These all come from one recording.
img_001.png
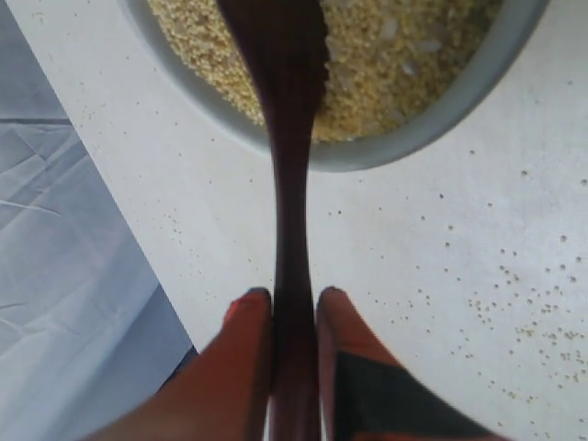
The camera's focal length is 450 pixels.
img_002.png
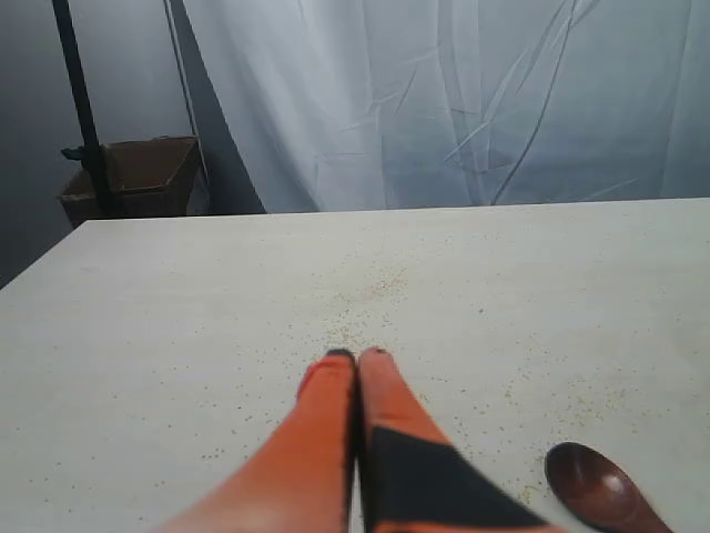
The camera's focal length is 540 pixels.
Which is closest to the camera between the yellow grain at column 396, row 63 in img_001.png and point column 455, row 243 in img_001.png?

yellow grain at column 396, row 63 in img_001.png

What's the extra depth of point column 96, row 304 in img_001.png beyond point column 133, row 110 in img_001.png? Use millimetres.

272

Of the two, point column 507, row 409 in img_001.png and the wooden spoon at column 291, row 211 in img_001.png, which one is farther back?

point column 507, row 409 in img_001.png

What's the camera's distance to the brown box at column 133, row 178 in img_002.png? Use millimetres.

840

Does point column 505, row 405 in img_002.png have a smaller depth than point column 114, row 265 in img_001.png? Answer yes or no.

yes

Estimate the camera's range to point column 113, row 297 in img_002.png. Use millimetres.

524

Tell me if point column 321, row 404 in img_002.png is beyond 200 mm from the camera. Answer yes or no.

no

